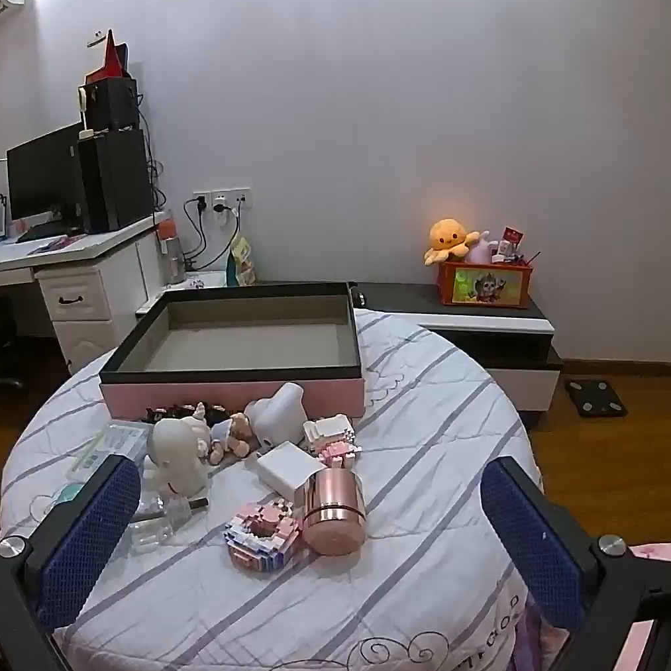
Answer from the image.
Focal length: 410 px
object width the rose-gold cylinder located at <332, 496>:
0.043 m.
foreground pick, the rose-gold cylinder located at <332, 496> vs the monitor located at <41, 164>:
The rose-gold cylinder.
